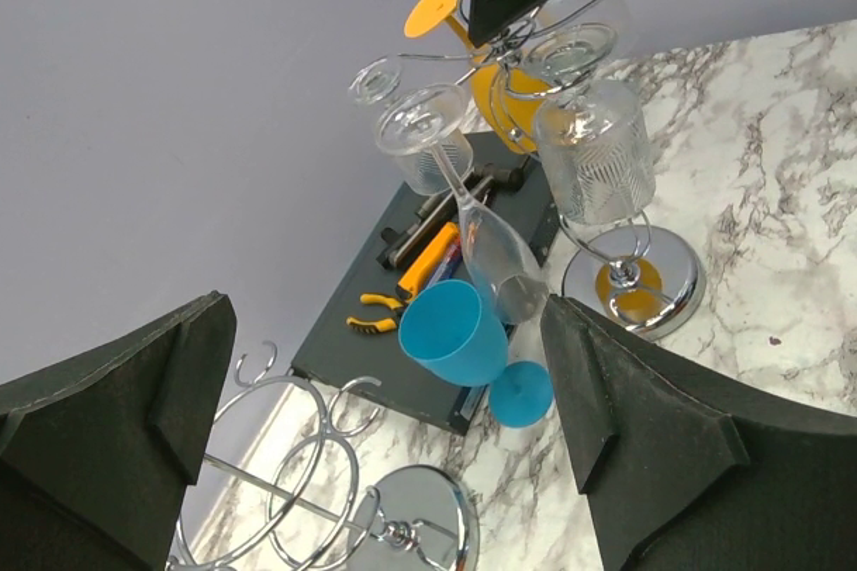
- how far is the blue cup at (452, 332) off the gripper centerline, left or right? Round it.
- Right by 0.05 metres
- Along the approach direction, how far must the gripper still advance to reach the blue cup at (452, 332)? Round it.
- About 0.20 metres
